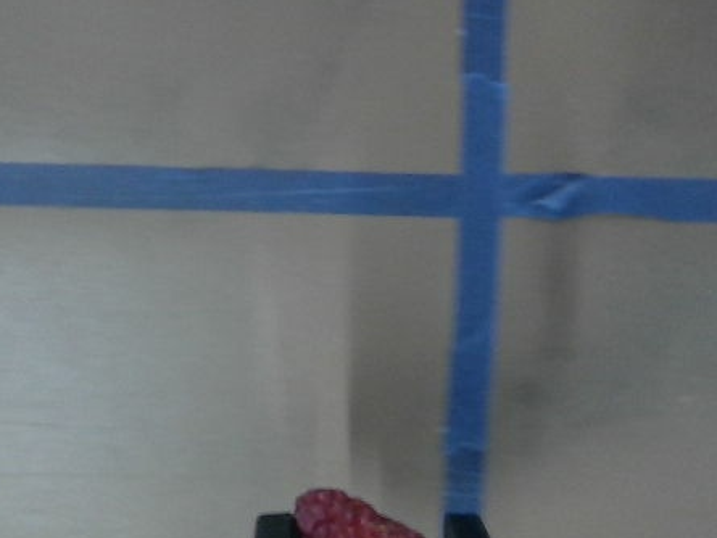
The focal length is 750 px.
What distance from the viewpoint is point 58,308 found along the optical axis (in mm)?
176

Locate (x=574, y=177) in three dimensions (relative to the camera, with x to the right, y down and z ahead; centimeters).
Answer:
(4.9, -2.1, 17.5)

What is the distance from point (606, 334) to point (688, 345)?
2.0cm

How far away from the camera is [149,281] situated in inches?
6.92

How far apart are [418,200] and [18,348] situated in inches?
4.05

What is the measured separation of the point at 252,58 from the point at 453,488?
115 mm

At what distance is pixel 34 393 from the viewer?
0.590 feet

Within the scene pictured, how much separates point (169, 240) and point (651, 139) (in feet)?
0.370

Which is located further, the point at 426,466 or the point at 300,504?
the point at 426,466

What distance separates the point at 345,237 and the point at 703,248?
0.083m

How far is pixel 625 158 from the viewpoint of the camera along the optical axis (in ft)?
0.574

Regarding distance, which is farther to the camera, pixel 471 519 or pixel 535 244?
pixel 535 244

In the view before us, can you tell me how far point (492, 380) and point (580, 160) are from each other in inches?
2.19

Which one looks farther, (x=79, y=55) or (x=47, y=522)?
(x=47, y=522)

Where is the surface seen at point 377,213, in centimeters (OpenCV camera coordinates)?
(0.4, -1.3, 17.5)

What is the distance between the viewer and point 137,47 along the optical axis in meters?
0.166

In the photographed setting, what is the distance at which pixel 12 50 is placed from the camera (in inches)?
6.48

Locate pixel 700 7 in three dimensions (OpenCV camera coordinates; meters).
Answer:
(0.074, -0.057, 0.169)

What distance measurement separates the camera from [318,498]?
15.1 cm

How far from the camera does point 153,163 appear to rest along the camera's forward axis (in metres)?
0.171

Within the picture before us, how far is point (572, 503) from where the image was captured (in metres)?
0.190
